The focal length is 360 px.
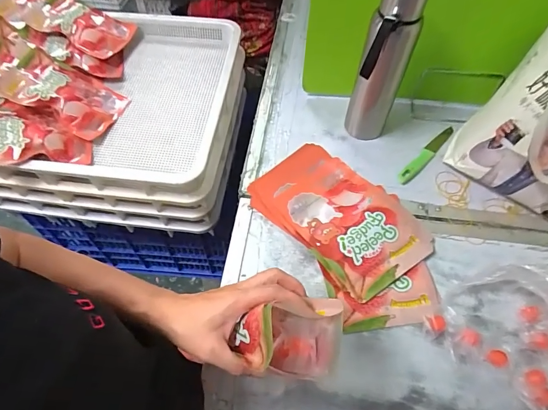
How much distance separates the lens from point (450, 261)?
56.1 centimetres

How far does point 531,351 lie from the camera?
48.5 cm

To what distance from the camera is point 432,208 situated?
61.7cm

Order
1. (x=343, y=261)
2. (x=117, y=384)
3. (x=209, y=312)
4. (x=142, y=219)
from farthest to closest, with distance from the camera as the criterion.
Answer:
1. (x=142, y=219)
2. (x=343, y=261)
3. (x=117, y=384)
4. (x=209, y=312)

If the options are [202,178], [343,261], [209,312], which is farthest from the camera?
[202,178]

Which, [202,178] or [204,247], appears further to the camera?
[204,247]

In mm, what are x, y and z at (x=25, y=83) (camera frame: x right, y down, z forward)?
(-485, -236, 687)

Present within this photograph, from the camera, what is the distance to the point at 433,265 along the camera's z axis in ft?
1.828

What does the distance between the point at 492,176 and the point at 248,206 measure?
0.403 m

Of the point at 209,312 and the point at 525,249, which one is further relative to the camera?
the point at 525,249

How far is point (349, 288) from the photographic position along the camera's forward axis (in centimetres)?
52.3

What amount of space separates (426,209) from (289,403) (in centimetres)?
38.3

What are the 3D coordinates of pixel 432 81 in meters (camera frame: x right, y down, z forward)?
(0.302, -0.236, 0.708)

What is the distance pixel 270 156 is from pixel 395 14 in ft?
0.969

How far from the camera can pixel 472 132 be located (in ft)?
1.994

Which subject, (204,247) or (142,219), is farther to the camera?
(204,247)

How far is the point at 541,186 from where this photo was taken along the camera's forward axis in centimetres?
54.8

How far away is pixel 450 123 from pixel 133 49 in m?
0.720

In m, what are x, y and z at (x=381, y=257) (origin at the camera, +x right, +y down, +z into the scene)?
(0.163, 0.081, 0.542)

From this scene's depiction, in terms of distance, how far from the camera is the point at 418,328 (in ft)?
1.654

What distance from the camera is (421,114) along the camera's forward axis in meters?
0.735

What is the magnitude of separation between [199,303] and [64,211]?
0.594 meters

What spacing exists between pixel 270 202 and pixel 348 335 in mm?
246
